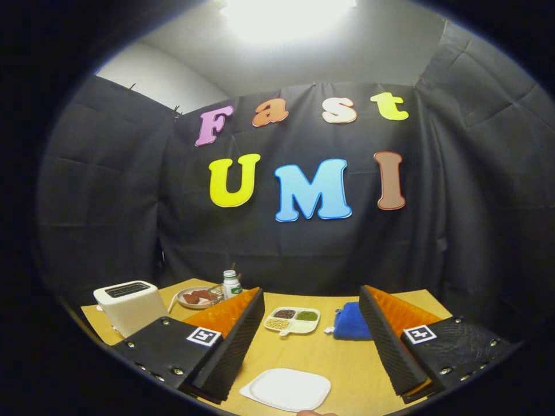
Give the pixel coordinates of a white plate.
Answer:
(287, 389)

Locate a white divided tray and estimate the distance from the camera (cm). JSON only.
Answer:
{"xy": [292, 319], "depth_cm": 47.9}

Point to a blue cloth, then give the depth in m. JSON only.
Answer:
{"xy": [351, 322], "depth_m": 0.359}

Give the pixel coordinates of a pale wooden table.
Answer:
[337,358]

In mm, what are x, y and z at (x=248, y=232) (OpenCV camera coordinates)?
(-143, 135, 914)

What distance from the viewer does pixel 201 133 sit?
3.720ft

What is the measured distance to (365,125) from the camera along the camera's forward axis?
77.8 cm

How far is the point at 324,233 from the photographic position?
0.78 m

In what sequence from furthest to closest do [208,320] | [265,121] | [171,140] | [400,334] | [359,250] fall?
1. [171,140]
2. [265,121]
3. [359,250]
4. [208,320]
5. [400,334]

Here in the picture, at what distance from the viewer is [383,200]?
2.319ft

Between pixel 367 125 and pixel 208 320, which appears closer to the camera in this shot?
pixel 208 320

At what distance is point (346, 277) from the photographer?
72.0 cm

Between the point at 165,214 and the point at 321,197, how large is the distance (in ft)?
3.36

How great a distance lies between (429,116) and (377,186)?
1.996 feet

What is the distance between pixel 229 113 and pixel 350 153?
2.786 ft

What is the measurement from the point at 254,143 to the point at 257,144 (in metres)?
0.02

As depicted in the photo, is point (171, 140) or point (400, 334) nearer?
point (400, 334)

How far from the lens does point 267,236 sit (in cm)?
87.6

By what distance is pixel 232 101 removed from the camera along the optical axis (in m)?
1.11

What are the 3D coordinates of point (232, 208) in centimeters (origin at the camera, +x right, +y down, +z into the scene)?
(-23.4, 0.4, 96.5)

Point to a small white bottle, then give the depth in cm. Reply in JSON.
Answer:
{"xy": [232, 283], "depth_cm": 51.1}

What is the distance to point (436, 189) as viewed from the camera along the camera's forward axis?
614 millimetres

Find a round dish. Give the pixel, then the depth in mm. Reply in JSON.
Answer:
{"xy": [197, 297], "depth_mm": 646}
